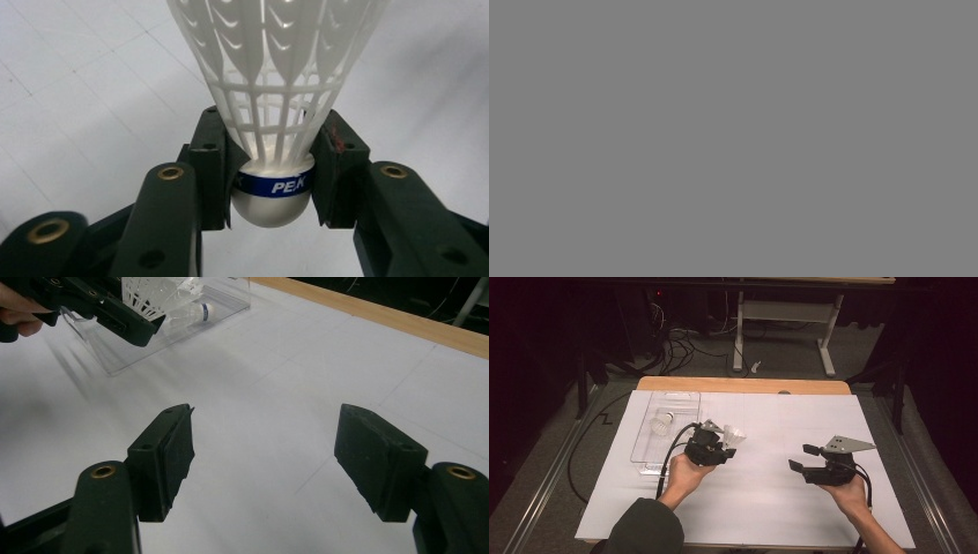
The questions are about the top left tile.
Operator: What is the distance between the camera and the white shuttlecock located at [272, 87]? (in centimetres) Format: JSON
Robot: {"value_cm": 7}
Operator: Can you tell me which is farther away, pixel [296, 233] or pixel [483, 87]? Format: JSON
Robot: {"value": "pixel [483, 87]"}
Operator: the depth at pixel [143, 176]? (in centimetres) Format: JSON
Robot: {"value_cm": 18}
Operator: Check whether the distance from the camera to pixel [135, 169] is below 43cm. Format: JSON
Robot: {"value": true}
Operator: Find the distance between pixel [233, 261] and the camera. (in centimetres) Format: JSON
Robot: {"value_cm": 16}
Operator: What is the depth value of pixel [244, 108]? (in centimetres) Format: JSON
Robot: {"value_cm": 8}
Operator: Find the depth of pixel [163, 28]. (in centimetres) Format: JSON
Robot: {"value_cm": 23}
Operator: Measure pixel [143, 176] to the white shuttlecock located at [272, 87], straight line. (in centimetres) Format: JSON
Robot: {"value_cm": 13}
